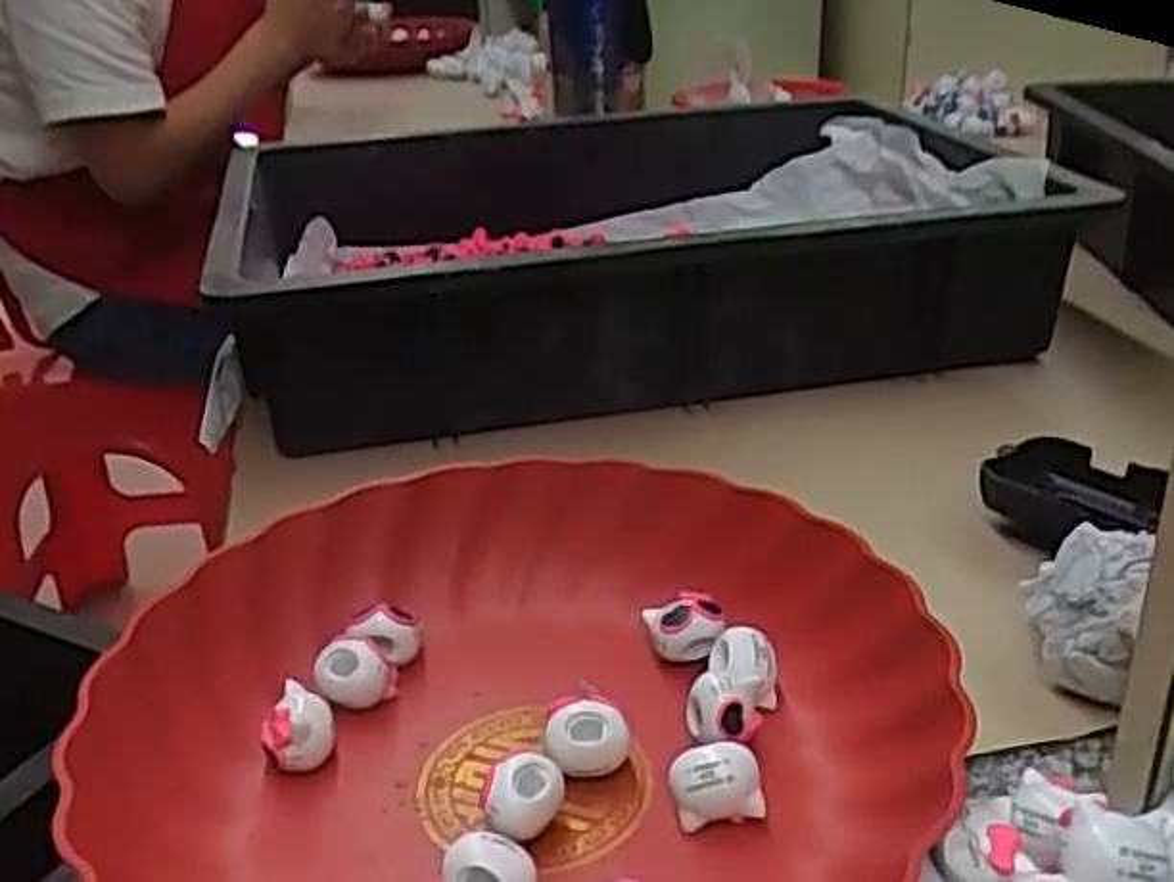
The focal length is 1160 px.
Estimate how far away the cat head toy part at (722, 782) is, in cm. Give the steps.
Edges: (671, 794), (761, 777)
Real size: about 2.7 cm
Size in pixels = sqrt((761 - 671)^2 + (794 - 777)^2) = 92 px
Distance from the camera = focal length * real size / size in pixels = 1160 * 2.7 / 92 = 34.0 cm
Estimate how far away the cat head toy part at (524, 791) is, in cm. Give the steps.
Edges: (523, 751), (523, 843)
Real size: about 2.6 cm
Size in pixels = 843 - 751 = 92 px
Distance from the camera = focal length * real size / size in pixels = 1160 * 2.6 / 92 = 32.8 cm
